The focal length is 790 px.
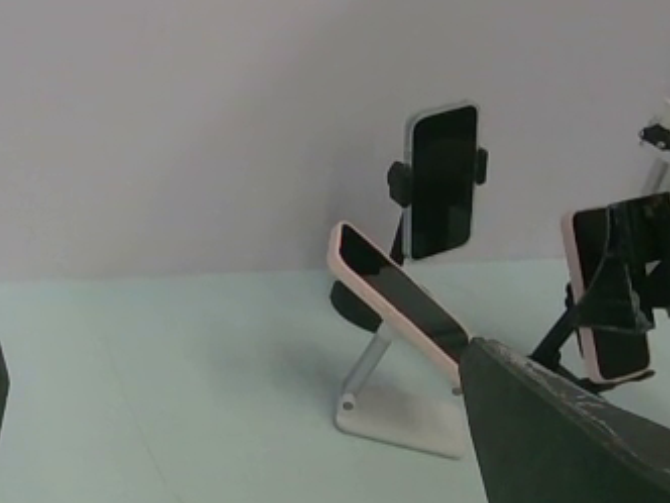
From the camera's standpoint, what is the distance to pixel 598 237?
673 millimetres

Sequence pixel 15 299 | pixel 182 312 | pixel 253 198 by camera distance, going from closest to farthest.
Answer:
pixel 15 299 → pixel 182 312 → pixel 253 198

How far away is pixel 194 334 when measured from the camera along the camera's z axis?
0.729 meters

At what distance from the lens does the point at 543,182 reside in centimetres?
98.4

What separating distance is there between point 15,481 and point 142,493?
0.088 metres

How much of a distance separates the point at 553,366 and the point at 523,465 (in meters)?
0.675

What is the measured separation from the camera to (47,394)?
0.607 m

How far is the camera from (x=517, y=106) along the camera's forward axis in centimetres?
90.5

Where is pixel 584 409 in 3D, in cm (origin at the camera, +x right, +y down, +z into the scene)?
(3.2, 2.0, 10.6)

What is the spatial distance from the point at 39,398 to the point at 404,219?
14.24 inches

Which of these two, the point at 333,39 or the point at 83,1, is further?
the point at 333,39

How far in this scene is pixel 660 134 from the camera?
63.0 centimetres

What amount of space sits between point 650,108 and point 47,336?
756 mm

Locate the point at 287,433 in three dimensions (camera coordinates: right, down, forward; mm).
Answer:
(-39, 146, 635)

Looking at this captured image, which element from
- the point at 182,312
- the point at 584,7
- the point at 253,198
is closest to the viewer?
the point at 182,312

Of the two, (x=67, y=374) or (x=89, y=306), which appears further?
(x=89, y=306)

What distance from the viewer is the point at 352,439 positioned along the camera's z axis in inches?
25.58

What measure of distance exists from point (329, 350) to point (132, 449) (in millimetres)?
236

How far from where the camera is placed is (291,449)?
24.49 inches

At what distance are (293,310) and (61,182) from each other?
0.262 metres

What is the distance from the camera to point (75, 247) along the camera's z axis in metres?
0.746

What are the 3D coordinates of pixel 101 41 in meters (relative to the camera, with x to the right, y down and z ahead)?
(-0.201, -0.181, 0.661)

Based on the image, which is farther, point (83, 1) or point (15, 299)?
point (15, 299)
